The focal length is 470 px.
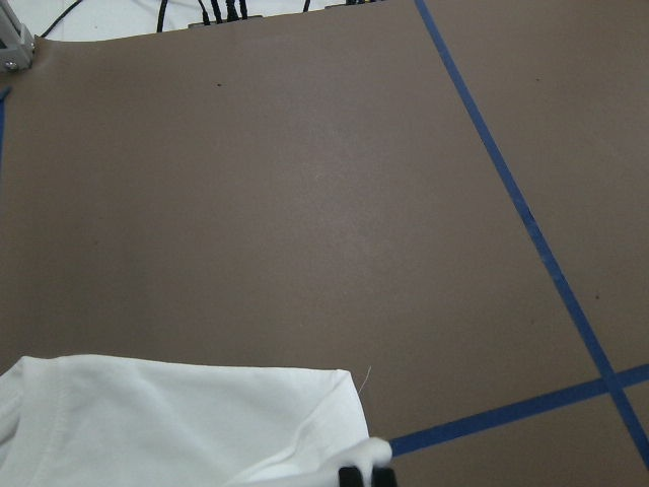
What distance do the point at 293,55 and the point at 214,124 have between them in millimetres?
107

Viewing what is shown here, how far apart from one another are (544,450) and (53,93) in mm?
467

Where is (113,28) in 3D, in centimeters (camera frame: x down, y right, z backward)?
(-27.1, -27.0, -59.5)

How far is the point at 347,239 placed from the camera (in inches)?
13.87

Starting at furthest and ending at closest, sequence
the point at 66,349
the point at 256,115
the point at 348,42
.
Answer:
the point at 348,42 → the point at 256,115 → the point at 66,349

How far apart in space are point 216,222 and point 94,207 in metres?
0.094

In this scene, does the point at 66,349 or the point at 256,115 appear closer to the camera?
the point at 66,349

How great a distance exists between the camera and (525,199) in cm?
37.6

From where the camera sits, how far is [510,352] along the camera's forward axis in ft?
1.045

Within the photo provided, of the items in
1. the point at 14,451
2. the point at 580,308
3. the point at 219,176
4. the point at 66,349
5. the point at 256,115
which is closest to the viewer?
the point at 14,451

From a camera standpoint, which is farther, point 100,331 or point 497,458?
point 100,331

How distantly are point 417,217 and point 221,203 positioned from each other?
0.152 metres

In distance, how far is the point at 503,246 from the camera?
1.166ft

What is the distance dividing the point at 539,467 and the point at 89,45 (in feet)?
1.629

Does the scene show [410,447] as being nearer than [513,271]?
Yes

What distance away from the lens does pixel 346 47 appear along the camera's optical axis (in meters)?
0.447

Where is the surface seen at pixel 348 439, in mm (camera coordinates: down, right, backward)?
(120, 14, -285)

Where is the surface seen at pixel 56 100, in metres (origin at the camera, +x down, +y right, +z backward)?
(-0.121, -0.232, -0.402)

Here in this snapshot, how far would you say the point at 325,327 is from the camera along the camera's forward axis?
1.053ft

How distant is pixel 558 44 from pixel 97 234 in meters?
0.455

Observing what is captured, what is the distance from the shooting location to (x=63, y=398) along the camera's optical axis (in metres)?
0.292

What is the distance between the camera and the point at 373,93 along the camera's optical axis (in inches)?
16.57

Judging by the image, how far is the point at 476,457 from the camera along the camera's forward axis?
288mm
